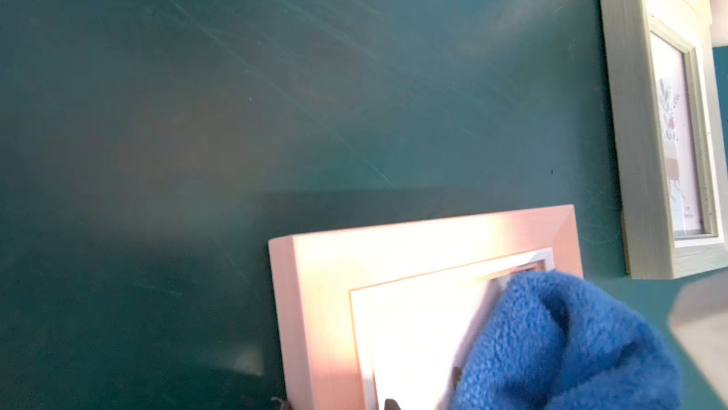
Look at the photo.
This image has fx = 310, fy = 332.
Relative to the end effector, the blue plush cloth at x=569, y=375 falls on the right.
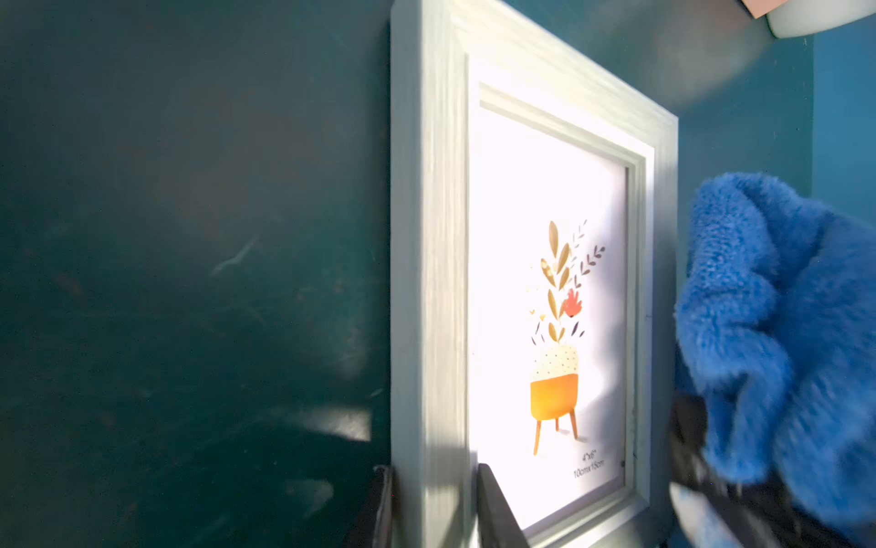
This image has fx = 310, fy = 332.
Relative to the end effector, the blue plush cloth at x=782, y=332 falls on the right.
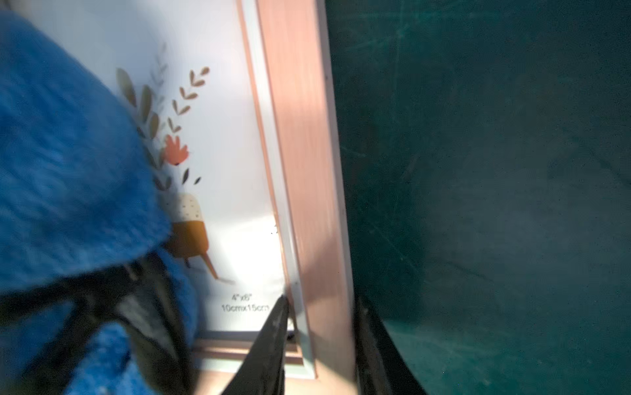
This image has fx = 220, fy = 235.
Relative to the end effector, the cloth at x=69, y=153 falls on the left.
